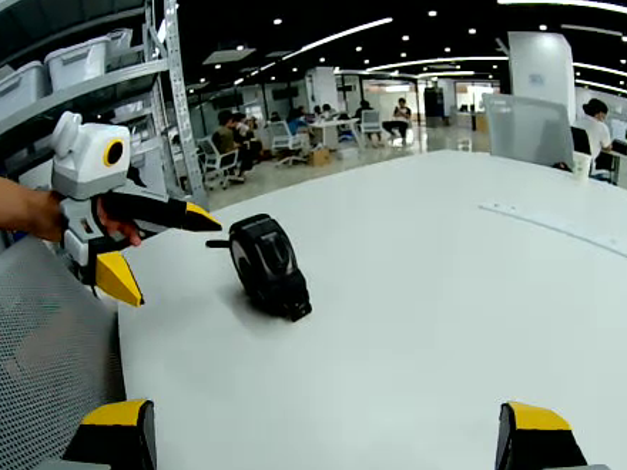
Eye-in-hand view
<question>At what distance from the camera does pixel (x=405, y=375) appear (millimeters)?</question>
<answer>193 mm.</answer>
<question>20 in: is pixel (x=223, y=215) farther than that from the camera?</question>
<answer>Yep.</answer>
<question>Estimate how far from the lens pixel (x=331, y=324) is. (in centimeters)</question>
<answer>26.0 cm.</answer>
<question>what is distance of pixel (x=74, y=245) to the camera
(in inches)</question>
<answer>6.7 in.</answer>
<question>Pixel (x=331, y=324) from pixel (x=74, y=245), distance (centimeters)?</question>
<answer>22.4 cm.</answer>
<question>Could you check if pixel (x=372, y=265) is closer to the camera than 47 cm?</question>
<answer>Yep.</answer>
